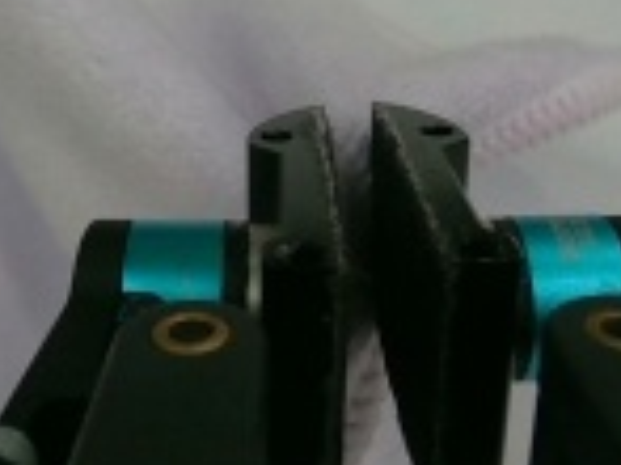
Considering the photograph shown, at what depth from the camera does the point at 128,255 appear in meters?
0.086

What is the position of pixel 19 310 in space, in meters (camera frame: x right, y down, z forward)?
(-0.061, 0.016, 0.191)

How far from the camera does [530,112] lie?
0.175 meters

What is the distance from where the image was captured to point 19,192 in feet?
0.670

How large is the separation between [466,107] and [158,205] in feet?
0.200

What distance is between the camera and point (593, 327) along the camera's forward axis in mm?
73

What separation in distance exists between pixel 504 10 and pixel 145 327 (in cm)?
17.7

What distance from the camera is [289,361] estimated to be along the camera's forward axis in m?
0.083

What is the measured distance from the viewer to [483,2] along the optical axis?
0.228m

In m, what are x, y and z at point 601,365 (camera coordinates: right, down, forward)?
(0.021, 0.009, 0.069)

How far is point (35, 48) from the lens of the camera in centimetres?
17.5

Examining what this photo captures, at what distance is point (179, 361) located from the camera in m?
0.068

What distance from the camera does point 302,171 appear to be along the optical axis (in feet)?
0.315

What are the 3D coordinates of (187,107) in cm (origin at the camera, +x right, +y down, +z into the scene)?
(-2.3, -2.4, 17.1)
